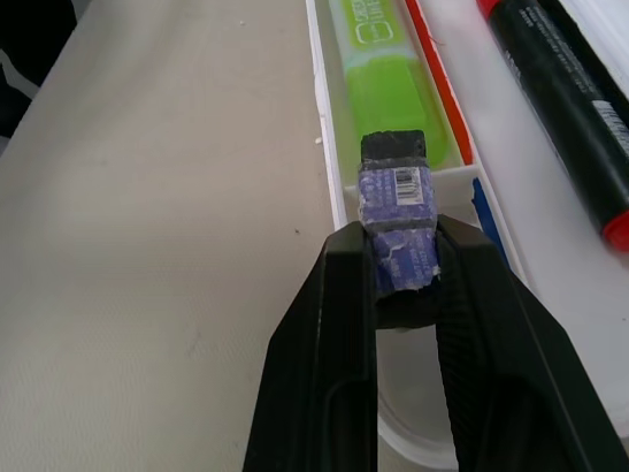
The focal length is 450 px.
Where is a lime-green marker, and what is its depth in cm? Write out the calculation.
Position in the image: (389, 89)
Edges: (343, 72), (414, 51)
Span in the image = sqrt((414 - 343)**2 + (72 - 51)**2) = 74 px
Real span ~ 2.3 cm
Depth = focal length * real span / span in the image = 450 * 2.3 / 74 = 14.0 cm
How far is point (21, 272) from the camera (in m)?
0.133
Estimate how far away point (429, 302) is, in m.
0.088
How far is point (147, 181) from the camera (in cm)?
14.9
